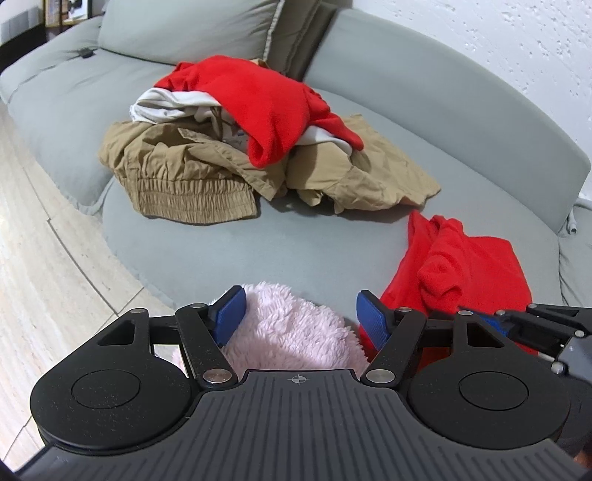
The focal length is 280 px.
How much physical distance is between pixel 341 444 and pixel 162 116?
312mm

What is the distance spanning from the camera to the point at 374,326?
0.112 m

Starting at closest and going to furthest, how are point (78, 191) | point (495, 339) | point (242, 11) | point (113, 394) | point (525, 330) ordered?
point (113, 394) < point (495, 339) < point (525, 330) < point (78, 191) < point (242, 11)

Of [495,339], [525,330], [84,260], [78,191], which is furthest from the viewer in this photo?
[84,260]

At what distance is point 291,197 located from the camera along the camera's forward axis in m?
0.322

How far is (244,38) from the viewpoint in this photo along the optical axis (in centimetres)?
51.6

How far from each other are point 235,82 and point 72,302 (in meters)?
0.670

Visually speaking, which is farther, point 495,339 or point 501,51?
point 501,51

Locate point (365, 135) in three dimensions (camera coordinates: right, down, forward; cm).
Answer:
(12.2, -18.2, 48.9)

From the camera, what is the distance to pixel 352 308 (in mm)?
246

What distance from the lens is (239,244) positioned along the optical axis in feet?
0.865

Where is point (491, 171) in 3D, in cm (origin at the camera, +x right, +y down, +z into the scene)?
(49.9, -15.9, 58.7)

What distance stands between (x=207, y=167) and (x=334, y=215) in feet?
0.506

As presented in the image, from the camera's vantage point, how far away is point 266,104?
23.0 centimetres

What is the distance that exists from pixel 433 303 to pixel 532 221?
0.557m

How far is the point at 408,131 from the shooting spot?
62.4 cm

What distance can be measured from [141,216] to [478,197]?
610 mm

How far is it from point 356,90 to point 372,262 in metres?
0.563

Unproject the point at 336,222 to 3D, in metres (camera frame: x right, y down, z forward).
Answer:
(0.041, -0.011, 0.317)

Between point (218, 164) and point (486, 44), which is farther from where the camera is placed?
point (486, 44)

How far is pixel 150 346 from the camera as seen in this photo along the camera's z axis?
71mm

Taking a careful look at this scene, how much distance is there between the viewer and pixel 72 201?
0.371 meters

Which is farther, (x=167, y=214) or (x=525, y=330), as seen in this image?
(x=167, y=214)
